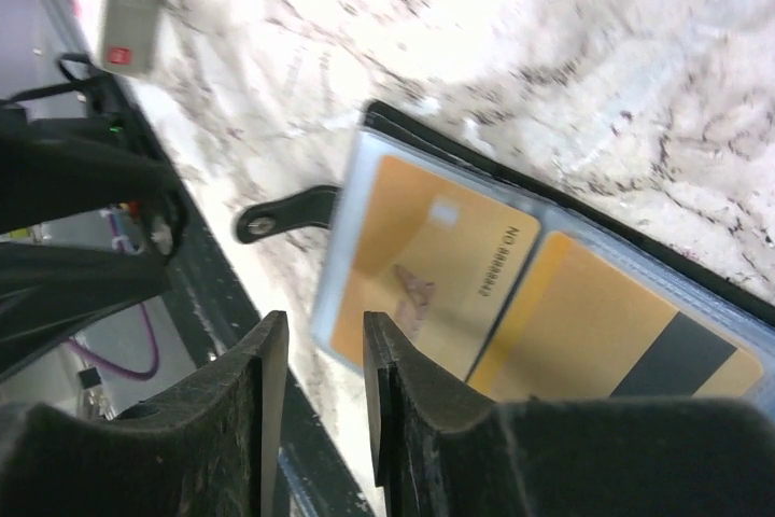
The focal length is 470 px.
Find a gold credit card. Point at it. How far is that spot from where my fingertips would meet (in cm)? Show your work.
Where the fingertips would meet: pixel (326, 319), depth ≈ 14.9 cm
Gold credit card: pixel (447, 241), depth ≈ 15.0 cm
Forward = object depth − fingertip depth = 15.0 − 14.9 = 0.1 cm
Right of the fingertips ≈ 3.9 cm
Down from the fingertips ≈ -2.5 cm
Straight-line distance = √(forward² + right² + down²) = √(0.1² + 3.9² + (-2.5)²) = 4.6 cm
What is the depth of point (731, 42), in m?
0.099
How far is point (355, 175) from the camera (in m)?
0.167
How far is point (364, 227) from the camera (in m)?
0.170
